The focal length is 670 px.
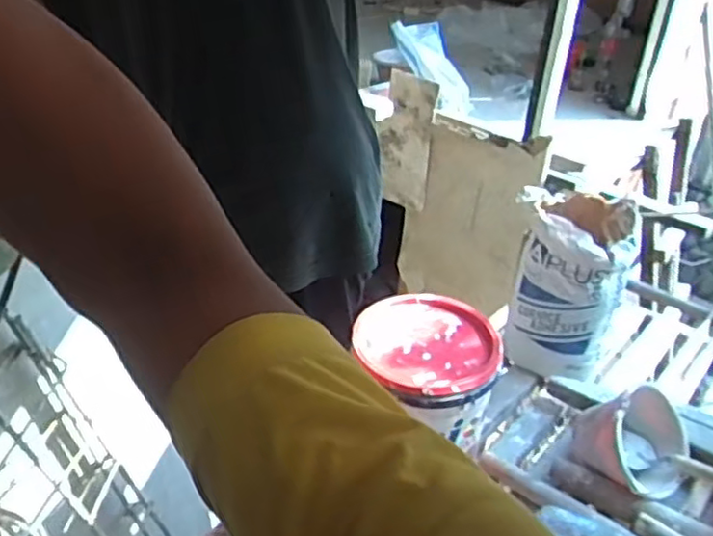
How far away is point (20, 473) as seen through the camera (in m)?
1.320

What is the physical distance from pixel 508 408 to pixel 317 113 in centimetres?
130.6

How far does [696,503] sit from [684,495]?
3.6 centimetres

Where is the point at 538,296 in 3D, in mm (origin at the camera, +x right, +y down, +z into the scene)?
(463, 73, 1712)

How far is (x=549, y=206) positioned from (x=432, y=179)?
1.254m

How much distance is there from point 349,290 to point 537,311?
3.456 feet

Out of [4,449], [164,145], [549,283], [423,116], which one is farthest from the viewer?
[423,116]

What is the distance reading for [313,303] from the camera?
2.502 ft

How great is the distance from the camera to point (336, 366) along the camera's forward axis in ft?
0.904

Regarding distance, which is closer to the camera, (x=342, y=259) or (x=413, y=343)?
(x=342, y=259)

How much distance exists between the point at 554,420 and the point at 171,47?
52.07 inches

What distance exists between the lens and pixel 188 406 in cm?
25.2

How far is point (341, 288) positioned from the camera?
782mm

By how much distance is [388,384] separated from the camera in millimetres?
1285

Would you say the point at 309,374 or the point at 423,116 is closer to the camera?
the point at 309,374

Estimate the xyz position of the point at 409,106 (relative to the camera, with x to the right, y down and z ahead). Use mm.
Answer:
(222, -669, 2788)

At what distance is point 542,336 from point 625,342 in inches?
30.89

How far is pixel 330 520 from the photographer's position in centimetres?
22.7

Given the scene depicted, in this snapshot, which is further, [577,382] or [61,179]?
[577,382]

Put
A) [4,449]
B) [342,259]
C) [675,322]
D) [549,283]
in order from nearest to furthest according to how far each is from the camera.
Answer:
1. [342,259]
2. [4,449]
3. [549,283]
4. [675,322]

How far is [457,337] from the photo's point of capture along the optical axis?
4.531 feet

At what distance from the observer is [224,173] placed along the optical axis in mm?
721

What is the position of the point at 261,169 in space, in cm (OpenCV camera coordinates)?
(-10.0, -10.4, 70.6)
